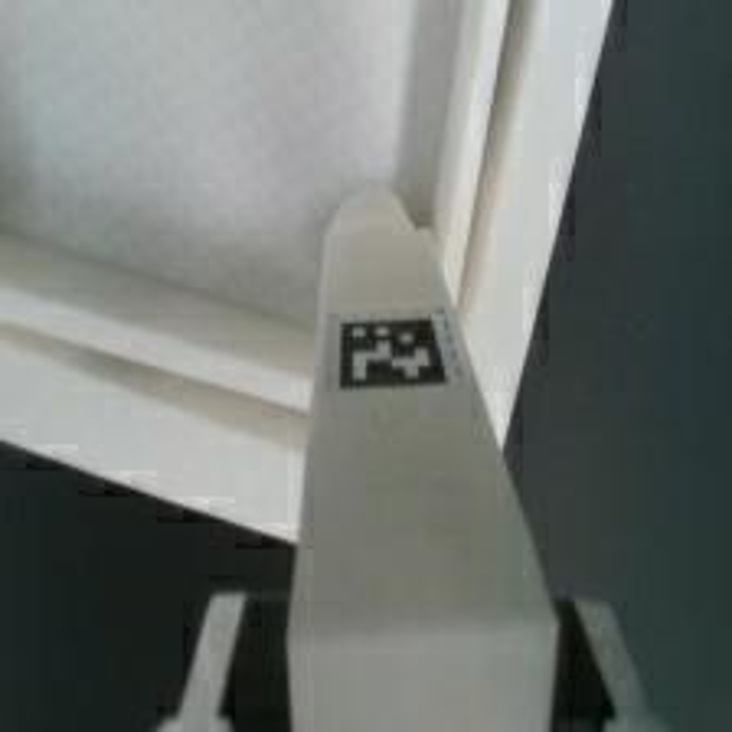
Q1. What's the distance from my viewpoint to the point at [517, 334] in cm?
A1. 17.0

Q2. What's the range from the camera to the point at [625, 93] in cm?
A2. 18.5

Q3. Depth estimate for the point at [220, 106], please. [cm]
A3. 17.4

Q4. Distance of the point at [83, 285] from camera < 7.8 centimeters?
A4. no

